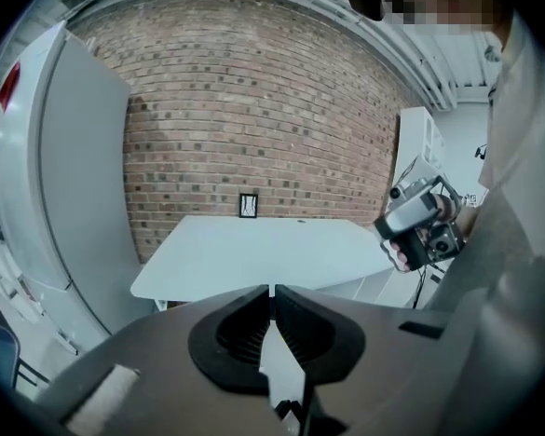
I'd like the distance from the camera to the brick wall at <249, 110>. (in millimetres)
690 millimetres
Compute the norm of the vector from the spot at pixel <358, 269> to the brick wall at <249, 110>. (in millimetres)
970 millimetres
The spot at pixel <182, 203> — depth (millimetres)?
759 millimetres
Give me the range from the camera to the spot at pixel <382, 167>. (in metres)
1.142 metres
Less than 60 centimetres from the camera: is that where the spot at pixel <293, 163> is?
no
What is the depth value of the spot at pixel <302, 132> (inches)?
32.5 inches
